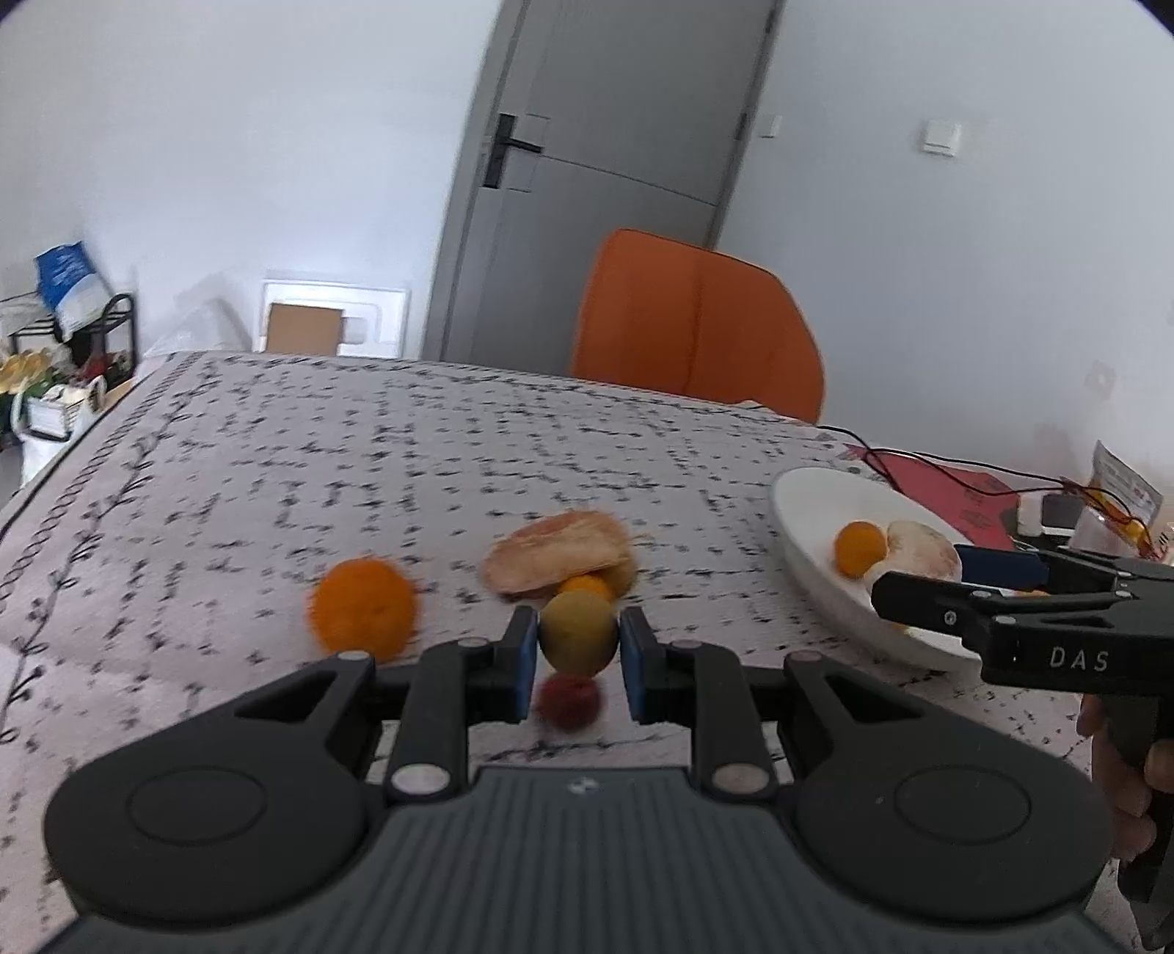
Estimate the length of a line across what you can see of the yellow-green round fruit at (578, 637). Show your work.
True span ≈ 2.3 cm
Opposite edges: (578, 590), (578, 675)
Span in the image = 675 − 590 = 85 px
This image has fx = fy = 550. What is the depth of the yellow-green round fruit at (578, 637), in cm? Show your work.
Distance from the camera = focal length × true span / span in the image = 550 × 2.3 / 85 = 14.9 cm
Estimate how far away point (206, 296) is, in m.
1.318
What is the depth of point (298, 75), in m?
1.057
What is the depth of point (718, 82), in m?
1.375
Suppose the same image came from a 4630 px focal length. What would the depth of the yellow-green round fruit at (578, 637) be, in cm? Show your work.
Distance from the camera = focal length × true span / span in the image = 4630 × 2.3 / 85 = 125.3 cm
